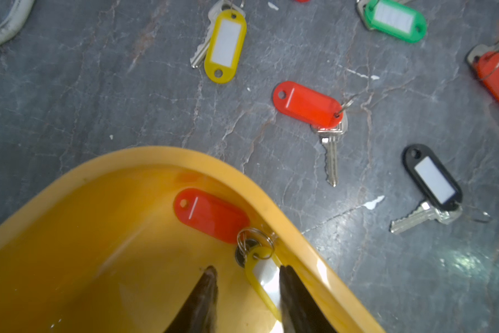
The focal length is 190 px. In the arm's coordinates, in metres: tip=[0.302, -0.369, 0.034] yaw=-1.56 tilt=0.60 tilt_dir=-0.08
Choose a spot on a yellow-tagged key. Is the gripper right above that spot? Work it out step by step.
Yellow-tagged key: at (264, 277)
Where the gripper would land: (246, 259)
Gap right in the image ≈ 0.011 m
Gap up in the image ≈ -0.009 m
Image right, in the arm's axes = (cos(yaw), sin(yaw)) = (cos(-1.56), sin(-1.56)) = (0.011, -1.000)
Image up, in the arm's axes = (-sin(yaw), cos(yaw)) = (1.000, 0.011)
Move = gap right × image right + gap up × image up = 0.011 × (0.011, -1.000) + (-0.009) × (1.000, 0.011) = (-0.009, -0.011) m
Goal = tip + move = (0.302, -0.369) + (-0.009, -0.011) = (0.293, -0.380) m
Distance to move = √((-0.009)² + (-0.011)²) = 0.014 m
Lined up (within 0.02 m)? 0.014 < 0.02, so yes
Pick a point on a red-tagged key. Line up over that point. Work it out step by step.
Red-tagged key: at (211, 214)
Where the gripper would land: (246, 259)
Gap right in the image ≈ -0.022 m
Gap up in the image ≈ 0.026 m
Image right, in the arm's axes = (cos(yaw), sin(yaw)) = (cos(-1.56), sin(-1.56)) = (0.011, -1.000)
Image up, in the arm's axes = (-sin(yaw), cos(yaw)) = (1.000, 0.011)
Move = gap right × image right + gap up × image up = -0.022 × (0.011, -1.000) + 0.026 × (1.000, 0.011) = (0.026, 0.022) m
Goal = tip + move = (0.302, -0.369) + (0.026, 0.022) = (0.328, -0.347) m
Distance to move = √(0.026² + 0.022²) = 0.034 m
Lined up already (within 0.02 m)? 0.034 ≥ 0.02, so no
